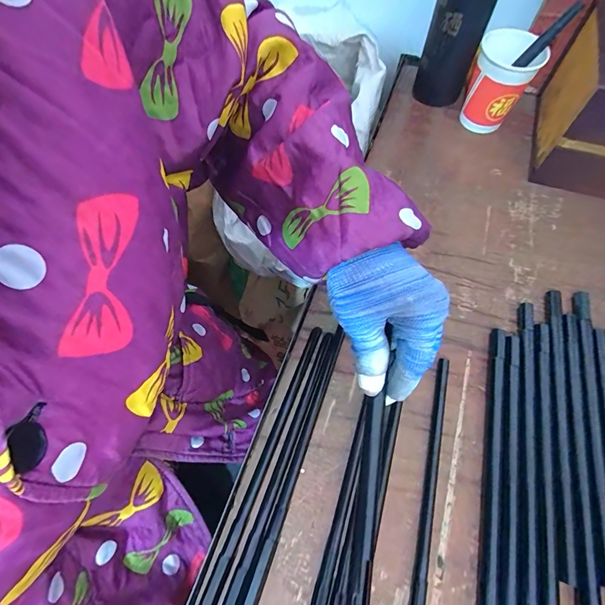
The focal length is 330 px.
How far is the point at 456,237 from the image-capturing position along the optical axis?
0.36m

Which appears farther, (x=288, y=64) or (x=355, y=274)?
(x=288, y=64)

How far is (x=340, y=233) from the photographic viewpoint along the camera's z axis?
19.9cm

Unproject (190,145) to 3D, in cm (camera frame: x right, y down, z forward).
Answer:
(-7.7, -10.8, 22.7)

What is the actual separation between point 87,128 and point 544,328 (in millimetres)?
359

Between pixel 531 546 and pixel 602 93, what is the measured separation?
39.0 centimetres

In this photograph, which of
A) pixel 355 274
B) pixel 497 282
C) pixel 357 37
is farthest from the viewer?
pixel 357 37

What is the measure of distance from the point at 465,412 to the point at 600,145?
30.3 centimetres

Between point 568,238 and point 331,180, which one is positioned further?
point 568,238

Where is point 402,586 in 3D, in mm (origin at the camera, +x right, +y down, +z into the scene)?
(69, 196, 229)

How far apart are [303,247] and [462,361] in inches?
7.30

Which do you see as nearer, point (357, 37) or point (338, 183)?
point (338, 183)

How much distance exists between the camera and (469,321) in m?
0.32

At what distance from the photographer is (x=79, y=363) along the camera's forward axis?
5.87 inches

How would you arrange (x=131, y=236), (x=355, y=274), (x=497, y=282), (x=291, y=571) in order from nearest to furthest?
(x=131, y=236)
(x=355, y=274)
(x=291, y=571)
(x=497, y=282)

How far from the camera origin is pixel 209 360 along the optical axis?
1.187 ft

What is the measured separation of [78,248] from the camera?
0.14 metres

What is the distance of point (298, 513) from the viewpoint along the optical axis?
24.8 cm

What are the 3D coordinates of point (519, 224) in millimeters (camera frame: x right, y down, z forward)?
(241, -87, 366)

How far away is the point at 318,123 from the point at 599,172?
33.5 cm

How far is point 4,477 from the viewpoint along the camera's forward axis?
11.8 cm

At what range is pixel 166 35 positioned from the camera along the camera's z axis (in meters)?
0.20

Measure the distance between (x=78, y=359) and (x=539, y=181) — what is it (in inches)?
18.88
